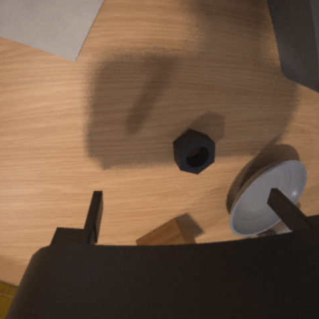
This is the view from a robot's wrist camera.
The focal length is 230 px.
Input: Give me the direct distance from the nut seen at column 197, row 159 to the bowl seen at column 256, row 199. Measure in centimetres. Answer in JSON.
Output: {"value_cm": 9.4}
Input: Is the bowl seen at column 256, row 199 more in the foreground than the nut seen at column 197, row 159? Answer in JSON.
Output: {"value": false}
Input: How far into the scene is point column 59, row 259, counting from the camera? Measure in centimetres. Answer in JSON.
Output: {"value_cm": 4.5}
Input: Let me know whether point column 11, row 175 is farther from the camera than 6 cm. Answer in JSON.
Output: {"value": true}
